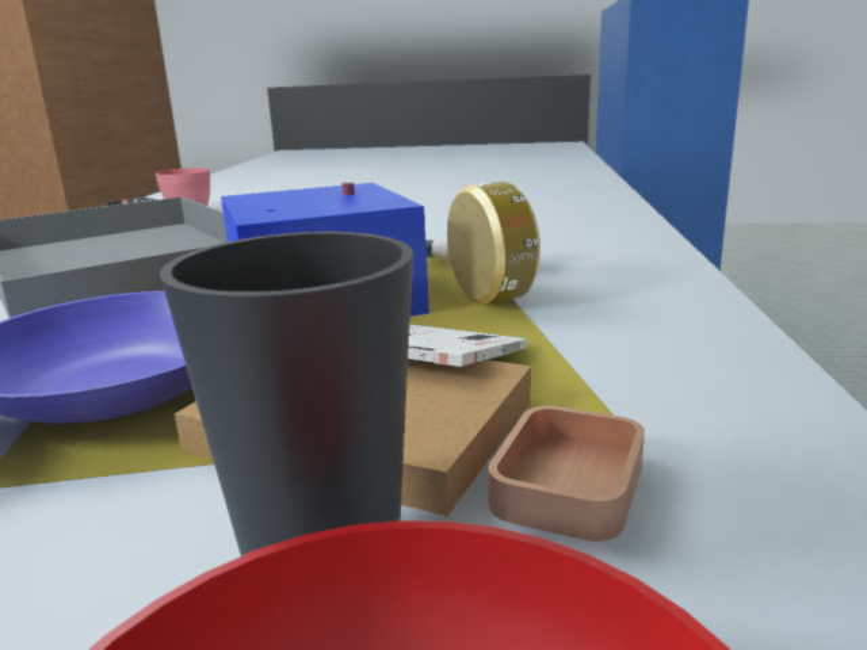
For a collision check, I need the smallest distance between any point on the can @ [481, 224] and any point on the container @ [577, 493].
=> about 166 mm
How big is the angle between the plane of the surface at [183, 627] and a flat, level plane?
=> about 81°
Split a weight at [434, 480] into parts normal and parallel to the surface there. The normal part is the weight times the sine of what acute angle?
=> about 0°
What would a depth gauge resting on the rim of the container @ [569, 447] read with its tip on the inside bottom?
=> about 14 mm
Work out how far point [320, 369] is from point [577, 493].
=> about 117 mm
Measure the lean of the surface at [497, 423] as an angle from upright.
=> about 0°
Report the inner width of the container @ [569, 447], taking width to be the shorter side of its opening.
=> about 45 mm
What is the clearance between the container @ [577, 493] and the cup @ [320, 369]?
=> about 41 mm
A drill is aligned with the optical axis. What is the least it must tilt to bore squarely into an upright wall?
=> about 20°
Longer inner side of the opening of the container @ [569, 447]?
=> about 61 mm
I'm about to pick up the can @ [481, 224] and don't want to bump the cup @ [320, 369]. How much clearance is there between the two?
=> about 237 mm
